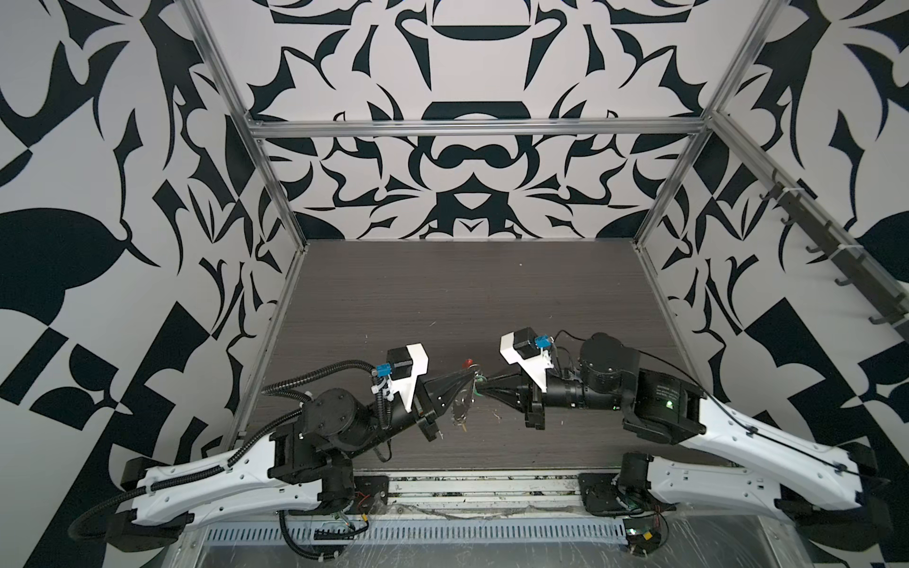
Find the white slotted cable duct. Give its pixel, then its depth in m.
(587, 529), 0.716 m
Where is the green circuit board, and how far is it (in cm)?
(642, 536), 71.1 cm
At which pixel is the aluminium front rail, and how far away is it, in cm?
(440, 492), 75.9 cm
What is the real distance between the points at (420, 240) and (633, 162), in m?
0.714
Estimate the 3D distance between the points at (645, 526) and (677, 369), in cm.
44.8
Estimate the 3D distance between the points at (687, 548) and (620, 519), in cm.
12.3
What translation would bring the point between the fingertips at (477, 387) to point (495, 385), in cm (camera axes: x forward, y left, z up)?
-2.5, -2.6, 1.0
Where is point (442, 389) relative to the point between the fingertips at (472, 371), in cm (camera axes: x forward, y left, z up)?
-3.1, 4.3, -1.7
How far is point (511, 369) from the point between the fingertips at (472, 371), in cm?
5.8
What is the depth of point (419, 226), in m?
1.229
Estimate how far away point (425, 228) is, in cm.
124.0
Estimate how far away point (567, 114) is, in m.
0.953
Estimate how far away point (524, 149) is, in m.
1.026
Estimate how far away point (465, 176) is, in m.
1.091
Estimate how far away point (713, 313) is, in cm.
93.3
